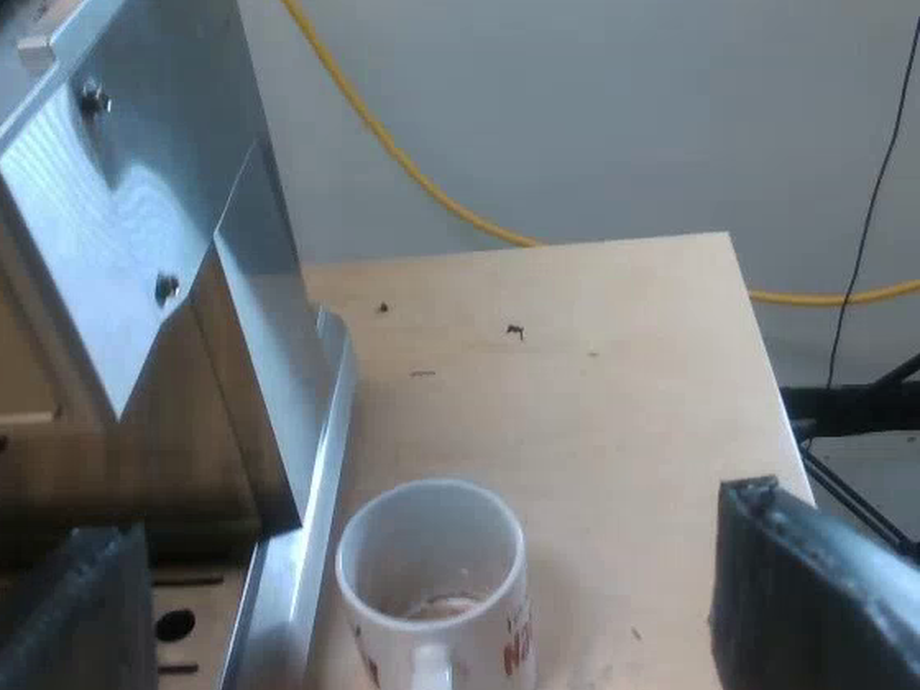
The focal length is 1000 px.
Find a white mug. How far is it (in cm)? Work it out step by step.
Location: (490, 644)
Opposite edges: (348, 614), (527, 596)
Apparent size = √((527 - 348)² + (614 - 596)²) = 180 px
Real size ≈ 7.6 cm
Distance from the camera = focal length × real size / apparent size = 1000 × 7.6 / 180 = 42.2 cm
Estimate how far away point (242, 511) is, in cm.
50.1
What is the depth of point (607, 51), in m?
1.002
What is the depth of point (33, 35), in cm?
28.9
